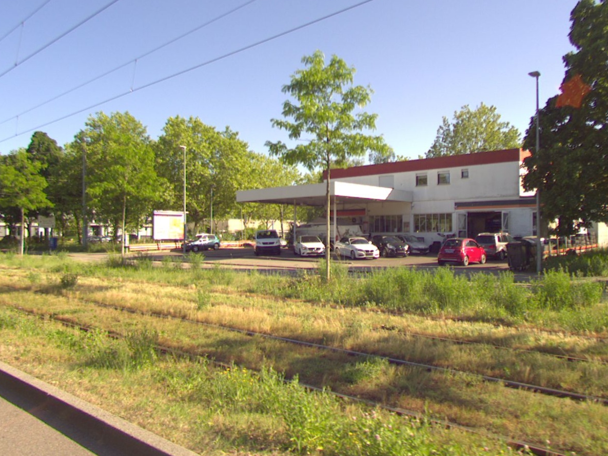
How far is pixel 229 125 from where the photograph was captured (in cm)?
5819

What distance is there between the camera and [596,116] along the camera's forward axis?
2098 cm

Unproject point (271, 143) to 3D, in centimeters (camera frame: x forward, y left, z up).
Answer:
(1341, 86, 216)

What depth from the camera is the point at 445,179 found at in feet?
145

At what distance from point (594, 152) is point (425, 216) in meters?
30.1

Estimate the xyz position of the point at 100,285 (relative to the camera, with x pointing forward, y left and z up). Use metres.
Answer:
(13.84, 5.42, -1.49)

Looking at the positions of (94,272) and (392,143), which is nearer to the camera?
(392,143)

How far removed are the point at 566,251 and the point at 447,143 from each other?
160ft

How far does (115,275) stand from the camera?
59.5 ft

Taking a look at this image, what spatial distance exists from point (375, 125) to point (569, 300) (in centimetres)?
640

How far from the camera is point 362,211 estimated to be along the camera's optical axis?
149ft

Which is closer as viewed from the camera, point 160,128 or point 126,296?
point 126,296

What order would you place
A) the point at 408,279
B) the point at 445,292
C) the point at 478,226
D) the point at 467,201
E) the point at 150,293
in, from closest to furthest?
the point at 445,292 → the point at 408,279 → the point at 150,293 → the point at 467,201 → the point at 478,226

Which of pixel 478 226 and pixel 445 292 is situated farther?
pixel 478 226

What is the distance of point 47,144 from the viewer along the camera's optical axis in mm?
62589

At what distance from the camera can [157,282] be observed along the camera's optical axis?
51.6 feet

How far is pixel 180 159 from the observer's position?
5223 centimetres

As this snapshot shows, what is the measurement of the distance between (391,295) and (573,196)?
12.9 m

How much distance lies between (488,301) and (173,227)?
45.1m

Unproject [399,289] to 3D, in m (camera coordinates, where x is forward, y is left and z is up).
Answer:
(11.42, -2.15, -1.33)

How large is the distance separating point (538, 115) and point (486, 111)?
47801mm

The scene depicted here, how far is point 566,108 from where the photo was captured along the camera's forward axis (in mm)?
22361

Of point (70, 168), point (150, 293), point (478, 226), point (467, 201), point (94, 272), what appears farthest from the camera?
point (70, 168)
